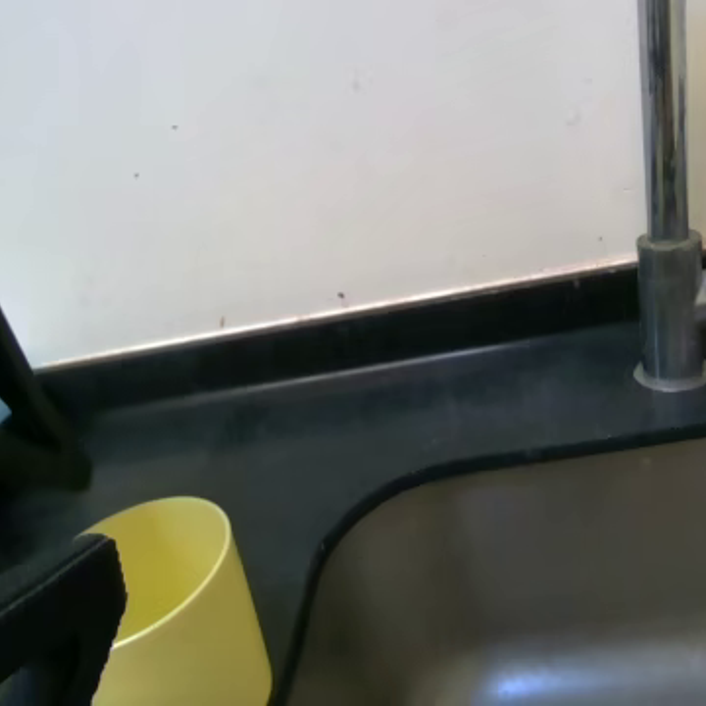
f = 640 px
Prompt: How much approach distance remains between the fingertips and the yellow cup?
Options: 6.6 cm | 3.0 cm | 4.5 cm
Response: 6.6 cm

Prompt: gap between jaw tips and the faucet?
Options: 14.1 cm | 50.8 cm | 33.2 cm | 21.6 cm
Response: 33.2 cm

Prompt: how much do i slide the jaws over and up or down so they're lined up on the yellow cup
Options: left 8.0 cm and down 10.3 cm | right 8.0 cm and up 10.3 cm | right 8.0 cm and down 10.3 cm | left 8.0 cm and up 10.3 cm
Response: left 8.0 cm and down 10.3 cm

